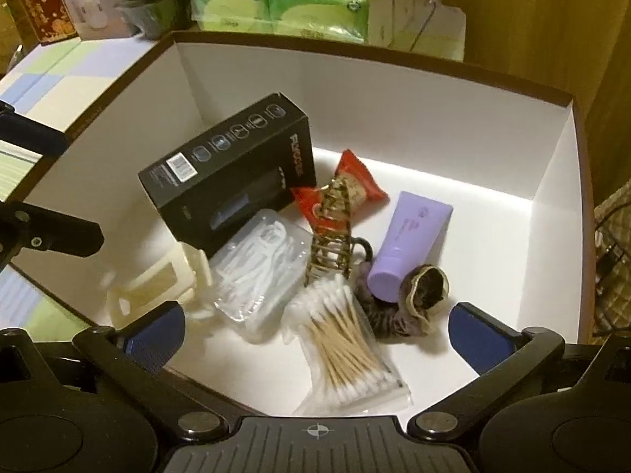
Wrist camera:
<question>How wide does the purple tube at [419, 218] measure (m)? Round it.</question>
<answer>About 0.03 m across.</answer>
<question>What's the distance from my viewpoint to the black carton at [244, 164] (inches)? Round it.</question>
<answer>Looks like 11 in.</answer>
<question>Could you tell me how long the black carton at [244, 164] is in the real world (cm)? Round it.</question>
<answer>Approximately 13 cm.</answer>
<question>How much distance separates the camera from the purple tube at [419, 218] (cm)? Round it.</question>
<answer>30 cm.</answer>
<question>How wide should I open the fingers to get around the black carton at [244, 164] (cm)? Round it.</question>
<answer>Best guess: 7 cm.</answer>
